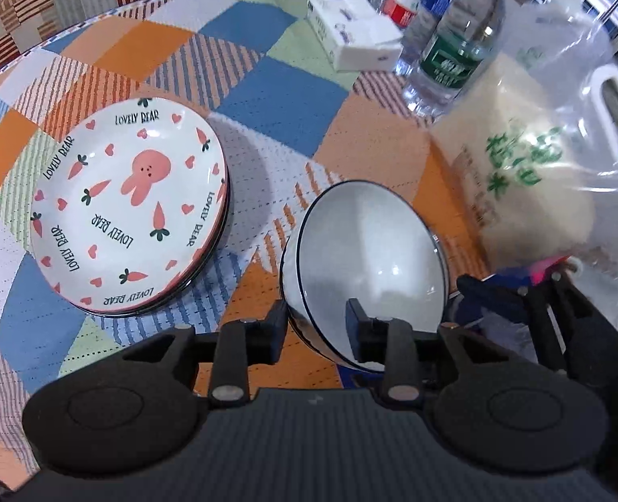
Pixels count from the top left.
- camera range to the point at x=559, y=129: 0.178 metres
- distance from the point at x=528, y=169 to the point at x=425, y=30: 0.211 metres
- camera-to-point at x=528, y=169 distance: 0.199 metres
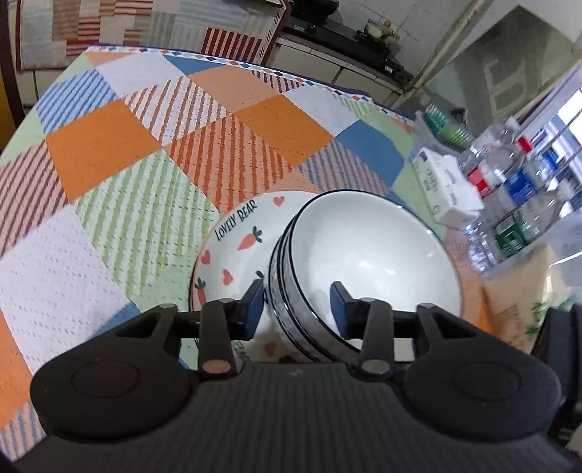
- camera range to the point at x=425, y=26: 1.143 metres
- distance from the point at x=116, y=173 to the point at x=208, y=202: 0.109 metres
- camera-to-point at x=325, y=64 distance: 1.126 metres
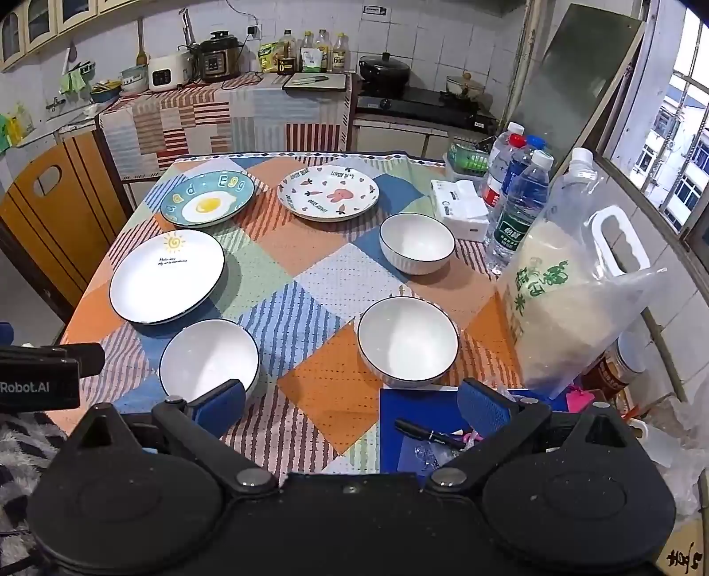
- camera range to the point at x=130, y=157: 1.359 metres
- distance from the point at x=156, y=96 to the point at x=130, y=157: 0.359 metres
- camera-to-point at x=495, y=152 distance: 0.561 metres
